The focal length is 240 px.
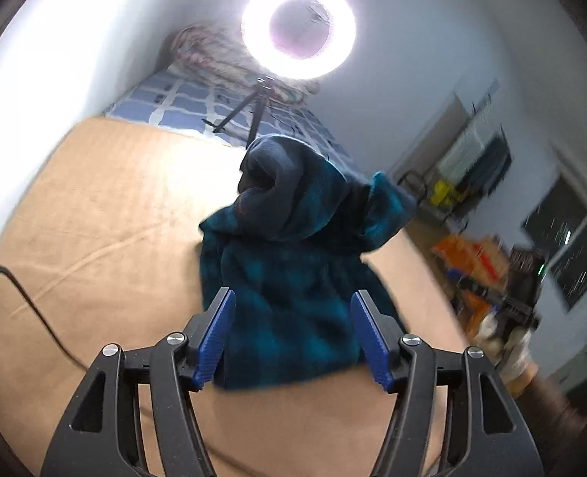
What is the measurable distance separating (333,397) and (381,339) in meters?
0.24

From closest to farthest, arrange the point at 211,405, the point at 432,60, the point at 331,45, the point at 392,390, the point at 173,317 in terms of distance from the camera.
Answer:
the point at 392,390
the point at 211,405
the point at 173,317
the point at 331,45
the point at 432,60

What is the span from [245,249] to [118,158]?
0.29m

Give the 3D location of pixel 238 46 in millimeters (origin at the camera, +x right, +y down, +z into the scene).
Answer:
(-231, -801, 722)

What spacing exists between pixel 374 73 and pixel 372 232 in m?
1.77

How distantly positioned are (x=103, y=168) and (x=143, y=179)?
7.7cm

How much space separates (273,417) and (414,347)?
0.21m

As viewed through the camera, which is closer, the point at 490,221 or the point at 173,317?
the point at 173,317

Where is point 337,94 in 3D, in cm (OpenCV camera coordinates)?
(33.1, -108.3, 152.6)

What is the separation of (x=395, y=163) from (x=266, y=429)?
98.24 inches

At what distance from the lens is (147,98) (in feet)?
1.65

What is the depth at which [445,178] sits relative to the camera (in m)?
1.94

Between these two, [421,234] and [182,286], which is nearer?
[182,286]

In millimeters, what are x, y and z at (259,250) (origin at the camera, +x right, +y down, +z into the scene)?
(-42, 15, 286)

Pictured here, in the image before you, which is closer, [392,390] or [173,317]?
[392,390]

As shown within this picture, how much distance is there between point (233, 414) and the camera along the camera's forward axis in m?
0.18

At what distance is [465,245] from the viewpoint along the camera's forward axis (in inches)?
61.75

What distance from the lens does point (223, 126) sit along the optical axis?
59.1 centimetres

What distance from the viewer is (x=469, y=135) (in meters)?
1.56

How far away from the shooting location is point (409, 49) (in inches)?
49.19

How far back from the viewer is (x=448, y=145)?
169.4 cm

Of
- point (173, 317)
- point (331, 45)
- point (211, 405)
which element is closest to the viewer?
point (211, 405)

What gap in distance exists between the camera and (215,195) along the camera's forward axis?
383 mm
